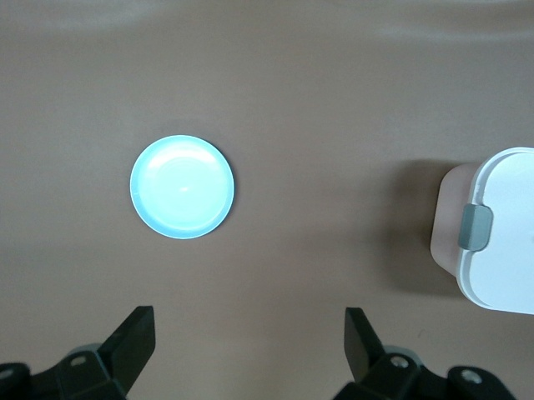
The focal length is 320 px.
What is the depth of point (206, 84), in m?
0.573
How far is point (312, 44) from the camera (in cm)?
56.6
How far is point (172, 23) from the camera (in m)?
0.561
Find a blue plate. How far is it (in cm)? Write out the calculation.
Pixel: (182, 179)
Opposite edges: (130, 187), (234, 187)
Size in pixels = 234 - 130 = 104 px
Actual size ≈ 18.6 cm
Distance from the camera = focal length * actual size / size in pixels = 320 * 18.6 / 104 = 57.2 cm
